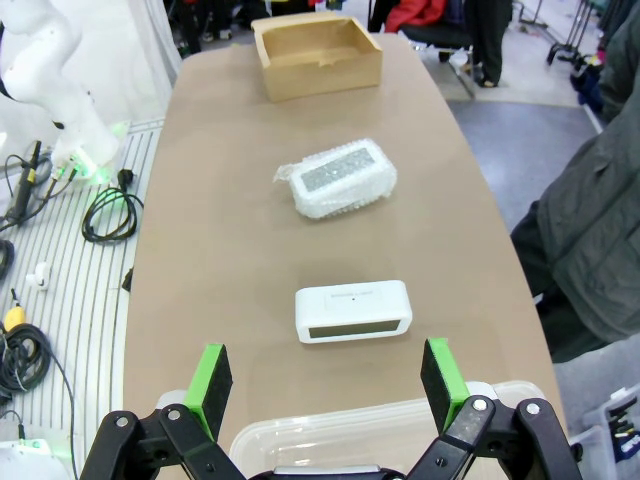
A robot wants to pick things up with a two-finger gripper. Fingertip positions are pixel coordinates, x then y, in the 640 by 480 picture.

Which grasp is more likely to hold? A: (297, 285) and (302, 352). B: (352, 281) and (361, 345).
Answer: B

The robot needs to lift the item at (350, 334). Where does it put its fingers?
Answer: [[343, 281], [360, 347]]

